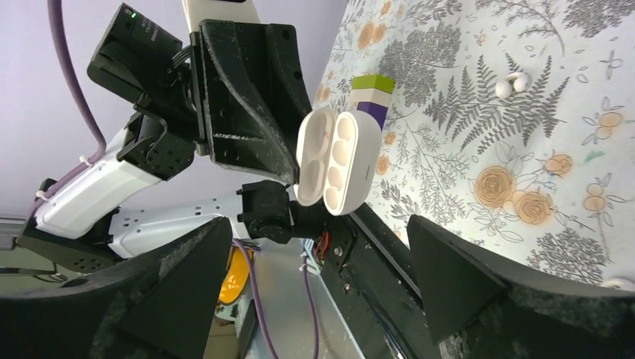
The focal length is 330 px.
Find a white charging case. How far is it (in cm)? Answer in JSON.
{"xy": [338, 138], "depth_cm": 19.2}
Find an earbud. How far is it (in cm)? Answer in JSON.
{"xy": [519, 78], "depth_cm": 28.4}
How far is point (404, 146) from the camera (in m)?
0.420
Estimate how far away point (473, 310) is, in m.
0.085
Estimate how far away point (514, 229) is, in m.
0.278
